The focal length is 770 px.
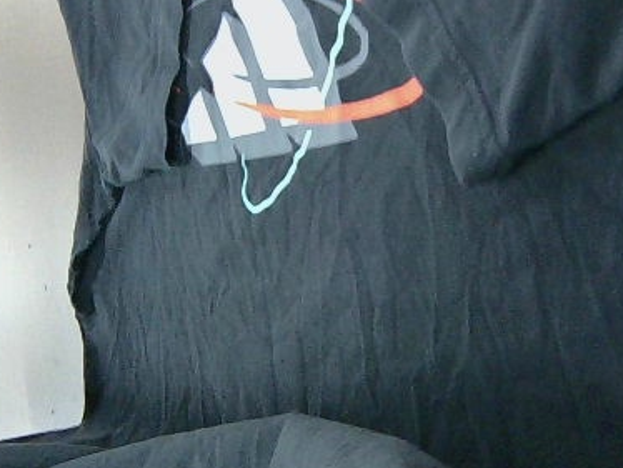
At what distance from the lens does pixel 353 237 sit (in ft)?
1.010

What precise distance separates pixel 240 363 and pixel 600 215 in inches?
8.37

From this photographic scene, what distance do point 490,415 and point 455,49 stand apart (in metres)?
0.120

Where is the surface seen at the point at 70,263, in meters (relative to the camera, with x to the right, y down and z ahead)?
(-0.160, 0.020, 0.521)

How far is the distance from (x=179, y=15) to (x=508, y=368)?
0.259m

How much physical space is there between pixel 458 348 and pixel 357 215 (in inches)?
2.83

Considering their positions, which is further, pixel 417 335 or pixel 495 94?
pixel 417 335

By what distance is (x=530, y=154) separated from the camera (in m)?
0.237

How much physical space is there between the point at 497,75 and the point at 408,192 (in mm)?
62

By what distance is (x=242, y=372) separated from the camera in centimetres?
38.0

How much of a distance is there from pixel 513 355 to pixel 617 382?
0.037m

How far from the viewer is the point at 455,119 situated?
251mm

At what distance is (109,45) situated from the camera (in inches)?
18.20

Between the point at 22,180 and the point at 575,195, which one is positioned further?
the point at 22,180

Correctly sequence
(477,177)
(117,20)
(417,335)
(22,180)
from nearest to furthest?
(477,177) < (417,335) < (117,20) < (22,180)

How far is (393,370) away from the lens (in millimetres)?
291

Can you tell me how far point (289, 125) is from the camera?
1.110 feet

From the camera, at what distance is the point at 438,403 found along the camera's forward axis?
27.0cm

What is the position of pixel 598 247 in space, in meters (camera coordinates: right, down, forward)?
(0.083, 0.004, 0.219)

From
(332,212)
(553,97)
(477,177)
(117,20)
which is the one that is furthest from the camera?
(117,20)

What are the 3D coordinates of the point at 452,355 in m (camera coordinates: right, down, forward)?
(0.049, 0.042, 0.265)

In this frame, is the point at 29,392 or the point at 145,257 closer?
the point at 145,257

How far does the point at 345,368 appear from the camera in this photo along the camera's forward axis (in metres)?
0.314
